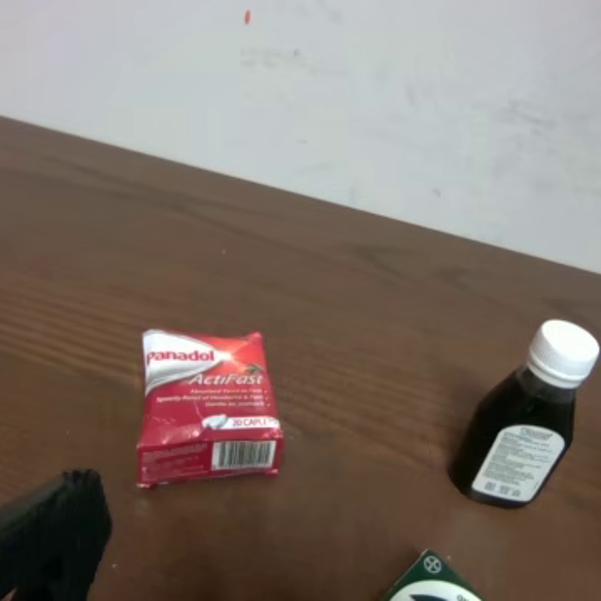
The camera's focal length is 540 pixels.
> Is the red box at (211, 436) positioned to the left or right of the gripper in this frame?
Hmm, left.
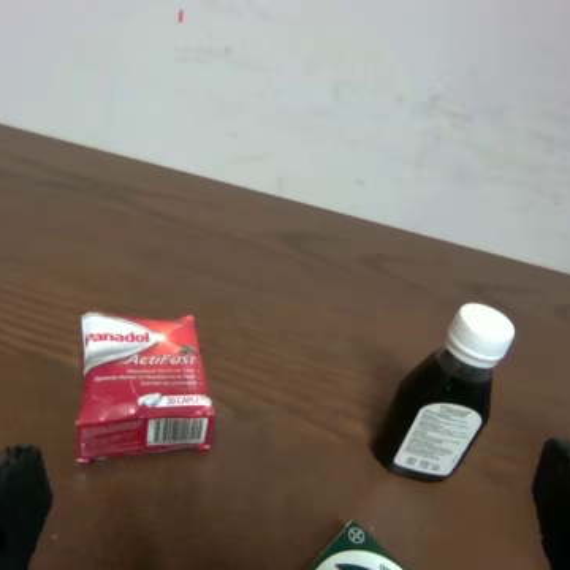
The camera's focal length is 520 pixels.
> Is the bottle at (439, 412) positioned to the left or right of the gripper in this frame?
Hmm, right.
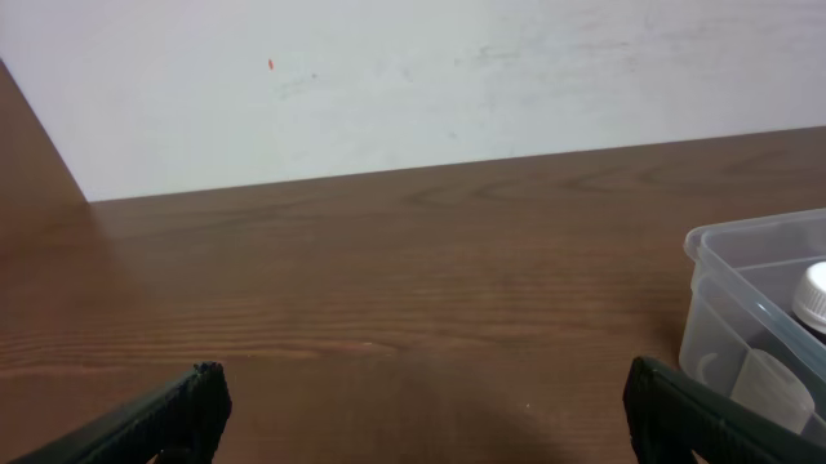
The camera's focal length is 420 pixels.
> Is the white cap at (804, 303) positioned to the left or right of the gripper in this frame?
Hmm, right.
